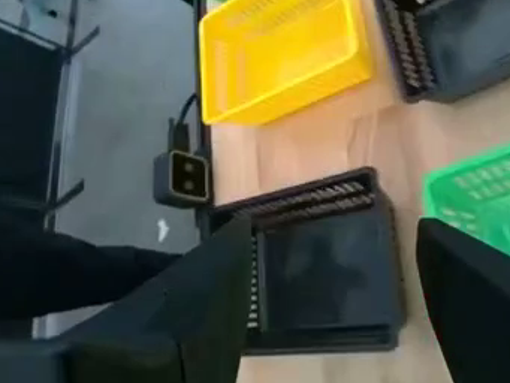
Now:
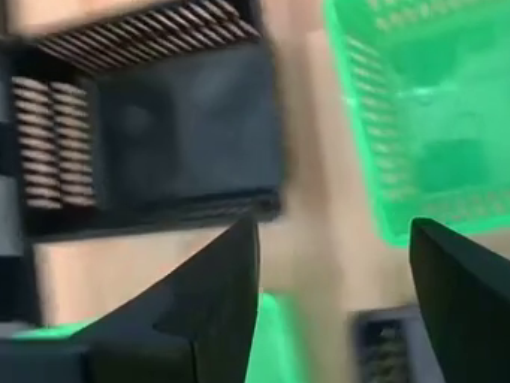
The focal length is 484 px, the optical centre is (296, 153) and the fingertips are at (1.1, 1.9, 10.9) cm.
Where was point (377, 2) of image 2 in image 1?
[466, 182]
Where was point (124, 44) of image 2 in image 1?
[286, 209]
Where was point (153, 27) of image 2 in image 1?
[305, 199]
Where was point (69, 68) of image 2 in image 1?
[248, 224]
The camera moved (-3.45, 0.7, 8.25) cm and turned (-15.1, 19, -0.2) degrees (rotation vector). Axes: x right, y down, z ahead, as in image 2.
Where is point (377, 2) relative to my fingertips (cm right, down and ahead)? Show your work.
Same point in image 1: (466, 182)
Lens distortion: small
Corrected for the turn = (466, 182) rotated by (15.1, -19, 0.2) degrees = (300, 54)
Parallax in x = 300 - 377 = -77 px
Pixels from centre = 300 - 296 = 4 px
Depth = (focal length × move right - pixels from centre × move ahead) / parallax = (484 × (-3.45) - 4 × 8.25) / (-77) = (-1669.8 - 33) / (-77) = -1702.8 / (-77) = 22.1 cm
Right of the camera = (x - centre x) × depth / focal length = (377 - 296) × 22.1 / 484 = 3.7 cm
Down from the camera = (y - centre y) × depth / focal length = (2 - 153) × 22.1 / 484 = -6.9 cm
From the fingertips = (right, down, depth) - fingertips = (3.7, -6.9, 22.1) - (1.1, 1.9, 10.9) = (2.6, -8.8, 11.2) cm
Would closing now pinch that exact spot? no
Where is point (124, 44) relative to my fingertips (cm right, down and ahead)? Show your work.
Same point in image 1: (286, 209)
Lens distortion: small
Corrected for the turn = (286, 209) rotated by (15.1, -19, 0.2) degrees = (117, 79)
Parallax in y = 79 - 44 = 35 px
Pixels from centre = 79 - 153 = -74 px
Depth = (focal length × move down - pixels from centre × move ahead) / parallax = (484 × 0.7 - (-74) × 8.25) / 35 = (338.8 - (-610.5)) / 35 = 949.3 / 35 = 27.1 cm
Right of the camera = (x - centre x) × depth / focal length = (124 - 296) × 27.1 / 484 = -9.6 cm
Down from the camera = (y - centre y) × depth / focal length = (44 - 153) × 27.1 / 484 = -6.1 cm
From the fingertips = (right, down, depth) - fingertips = (-9.6, -6.1, 27.1) - (1.1, 1.9, 10.9) = (-10.7, -8.0, 16.2) cm
Would closing now pinch that exact spot? no
